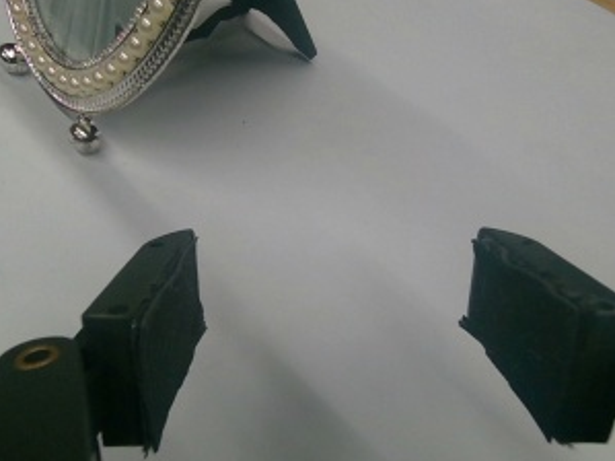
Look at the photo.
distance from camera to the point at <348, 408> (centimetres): 13.7
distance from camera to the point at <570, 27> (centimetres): 31.9
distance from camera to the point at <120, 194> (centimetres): 16.1
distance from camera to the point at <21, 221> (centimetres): 14.7
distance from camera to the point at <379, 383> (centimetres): 14.4
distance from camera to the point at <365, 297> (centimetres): 16.1
